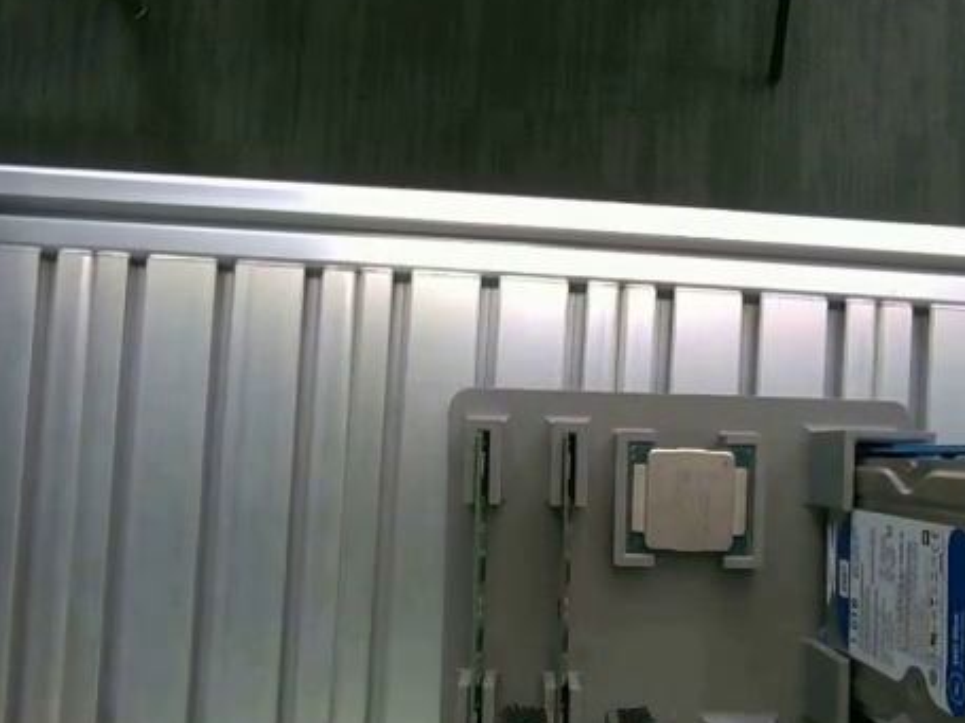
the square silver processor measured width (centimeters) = 4
